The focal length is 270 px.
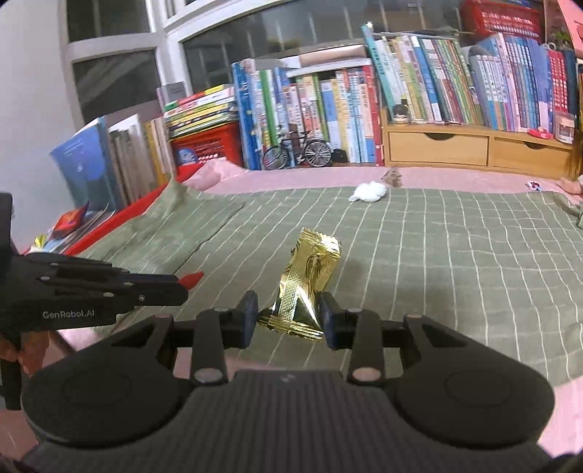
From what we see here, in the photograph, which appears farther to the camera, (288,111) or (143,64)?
(143,64)

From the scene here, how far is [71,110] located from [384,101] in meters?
0.828

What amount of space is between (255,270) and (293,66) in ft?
1.775

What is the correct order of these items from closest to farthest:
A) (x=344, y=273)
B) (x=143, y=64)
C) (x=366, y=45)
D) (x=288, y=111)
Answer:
(x=344, y=273) → (x=366, y=45) → (x=288, y=111) → (x=143, y=64)

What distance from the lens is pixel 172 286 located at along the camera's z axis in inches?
7.48

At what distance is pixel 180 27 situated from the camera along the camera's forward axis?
731 mm

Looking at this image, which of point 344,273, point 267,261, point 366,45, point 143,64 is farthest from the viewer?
point 143,64

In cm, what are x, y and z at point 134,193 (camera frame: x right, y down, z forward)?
(-38.5, -9.5, 59.2)

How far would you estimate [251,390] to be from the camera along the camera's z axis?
4.9 cm

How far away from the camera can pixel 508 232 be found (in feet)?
0.877

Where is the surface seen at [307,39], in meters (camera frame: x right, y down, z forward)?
(0.060, -0.625, 0.720)

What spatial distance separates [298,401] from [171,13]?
46.65 inches

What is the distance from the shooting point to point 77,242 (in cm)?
39.1

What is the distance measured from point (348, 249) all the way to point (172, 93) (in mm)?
872

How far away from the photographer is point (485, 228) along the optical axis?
28.8cm

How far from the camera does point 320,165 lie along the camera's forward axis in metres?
0.633

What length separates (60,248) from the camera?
0.387 m

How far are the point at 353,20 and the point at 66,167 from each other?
919mm

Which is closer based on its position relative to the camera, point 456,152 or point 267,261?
point 267,261

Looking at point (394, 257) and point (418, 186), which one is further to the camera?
point (418, 186)

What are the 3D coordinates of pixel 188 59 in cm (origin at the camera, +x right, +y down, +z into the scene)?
(-38.9, -67.0, 84.3)

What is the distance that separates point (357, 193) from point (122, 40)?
920 mm

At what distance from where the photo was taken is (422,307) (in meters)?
0.215
